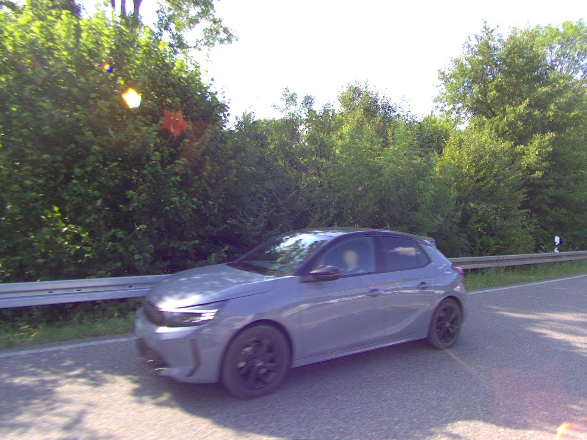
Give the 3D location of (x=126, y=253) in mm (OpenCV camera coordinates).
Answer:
(-2888, 555, 6314)

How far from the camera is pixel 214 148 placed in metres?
7.42

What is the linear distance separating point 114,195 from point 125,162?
7.36ft

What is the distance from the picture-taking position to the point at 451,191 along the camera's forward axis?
1083cm

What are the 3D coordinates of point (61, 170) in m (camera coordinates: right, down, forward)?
(-3.67, -0.75, 5.83)

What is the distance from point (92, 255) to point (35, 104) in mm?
2391

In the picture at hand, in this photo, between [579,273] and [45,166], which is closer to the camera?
[45,166]

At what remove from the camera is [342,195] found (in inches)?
353

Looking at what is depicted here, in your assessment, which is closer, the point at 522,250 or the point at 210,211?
the point at 210,211

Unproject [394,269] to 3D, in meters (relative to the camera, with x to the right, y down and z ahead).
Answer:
(1.14, 0.53, 4.03)

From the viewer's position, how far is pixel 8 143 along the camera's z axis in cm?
544

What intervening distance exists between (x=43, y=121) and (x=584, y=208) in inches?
999

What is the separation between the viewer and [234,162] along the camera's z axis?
7.71 metres

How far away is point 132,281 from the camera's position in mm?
5626

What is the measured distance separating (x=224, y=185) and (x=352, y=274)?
4.92m

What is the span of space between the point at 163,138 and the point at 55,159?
5.53 ft

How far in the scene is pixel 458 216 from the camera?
12427mm

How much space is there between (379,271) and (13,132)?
5723 millimetres

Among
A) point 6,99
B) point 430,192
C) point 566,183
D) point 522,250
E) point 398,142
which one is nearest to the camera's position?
point 6,99

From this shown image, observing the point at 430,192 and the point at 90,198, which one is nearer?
the point at 90,198

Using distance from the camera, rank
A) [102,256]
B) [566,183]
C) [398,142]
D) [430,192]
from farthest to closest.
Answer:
[566,183]
[430,192]
[398,142]
[102,256]

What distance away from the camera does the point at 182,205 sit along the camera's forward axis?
21.5 feet

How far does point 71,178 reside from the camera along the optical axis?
19.2 ft
